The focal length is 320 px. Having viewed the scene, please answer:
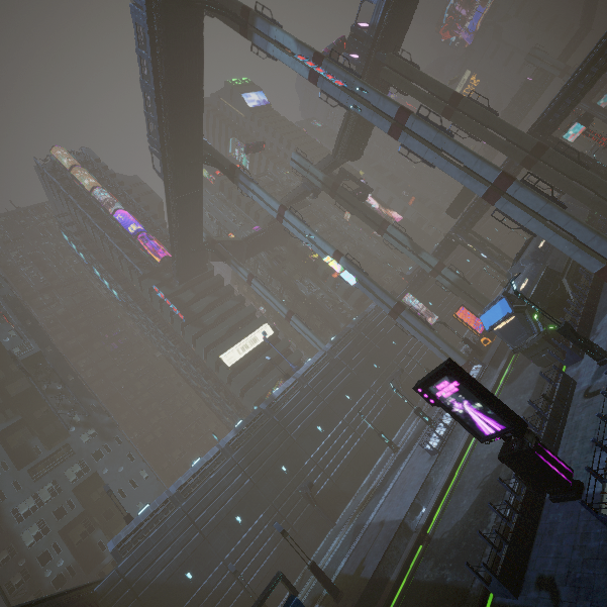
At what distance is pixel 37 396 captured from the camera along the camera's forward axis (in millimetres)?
46943

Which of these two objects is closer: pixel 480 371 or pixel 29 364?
pixel 480 371

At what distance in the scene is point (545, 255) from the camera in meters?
26.9

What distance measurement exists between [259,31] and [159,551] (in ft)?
155

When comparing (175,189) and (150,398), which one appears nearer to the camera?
(175,189)

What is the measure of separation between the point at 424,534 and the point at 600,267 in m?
20.5

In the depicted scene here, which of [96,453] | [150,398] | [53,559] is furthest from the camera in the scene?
[150,398]

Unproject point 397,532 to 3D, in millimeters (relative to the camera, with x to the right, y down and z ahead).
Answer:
(5876, 14349, 19820)

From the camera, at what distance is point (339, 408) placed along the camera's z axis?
3953 centimetres

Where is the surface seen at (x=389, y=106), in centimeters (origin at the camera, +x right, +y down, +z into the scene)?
(667, -1522, 2522)

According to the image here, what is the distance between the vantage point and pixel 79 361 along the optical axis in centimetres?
7273

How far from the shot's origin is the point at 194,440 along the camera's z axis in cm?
6776

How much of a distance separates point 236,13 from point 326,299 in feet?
144

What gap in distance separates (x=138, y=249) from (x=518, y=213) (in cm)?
5676

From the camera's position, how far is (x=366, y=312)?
166 ft

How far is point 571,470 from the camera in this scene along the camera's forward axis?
35.9 ft

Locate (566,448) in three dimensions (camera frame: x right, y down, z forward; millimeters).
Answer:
(10790, 5991, 12973)

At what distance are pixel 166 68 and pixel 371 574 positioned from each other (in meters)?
44.7

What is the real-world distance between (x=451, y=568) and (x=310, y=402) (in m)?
24.9

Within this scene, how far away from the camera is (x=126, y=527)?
28.8m

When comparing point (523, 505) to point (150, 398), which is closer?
point (523, 505)

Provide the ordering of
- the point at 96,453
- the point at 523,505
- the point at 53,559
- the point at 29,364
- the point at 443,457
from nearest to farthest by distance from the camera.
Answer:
the point at 523,505 < the point at 443,457 < the point at 53,559 < the point at 96,453 < the point at 29,364

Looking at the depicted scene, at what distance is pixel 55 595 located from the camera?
17713 millimetres
